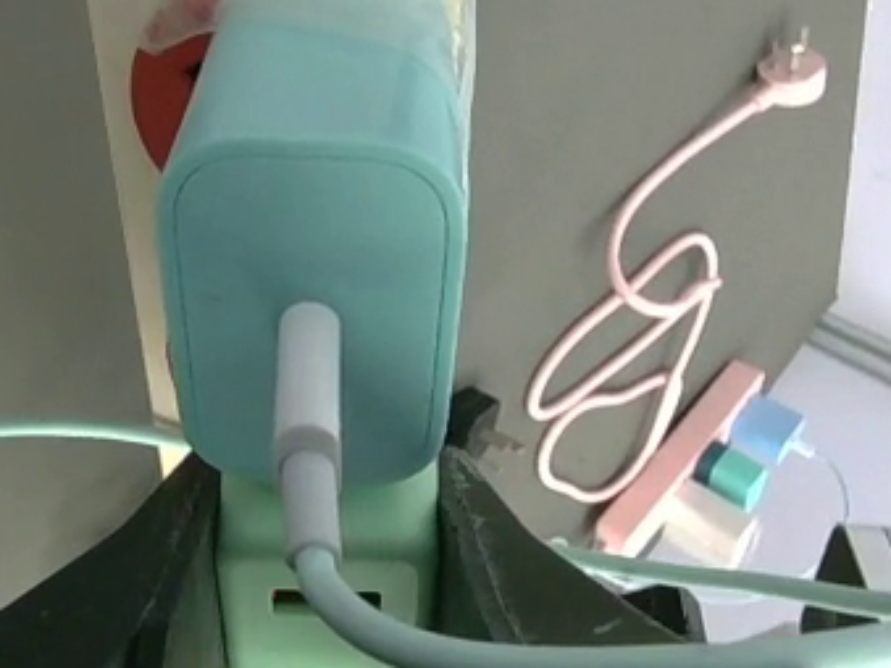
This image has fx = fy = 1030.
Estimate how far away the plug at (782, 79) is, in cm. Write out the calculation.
Actual size ≈ 3.8 cm
Edges: (762, 92), (821, 57)
Size in the image = sqrt((821 - 762)^2 + (92 - 57)^2) = 69 px
Distance from the camera = focal length * actual size / size in the image = 1030 * 3.8 / 69 = 56.7 cm
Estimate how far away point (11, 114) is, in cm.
26.6
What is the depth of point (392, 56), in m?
0.10
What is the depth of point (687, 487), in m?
0.77
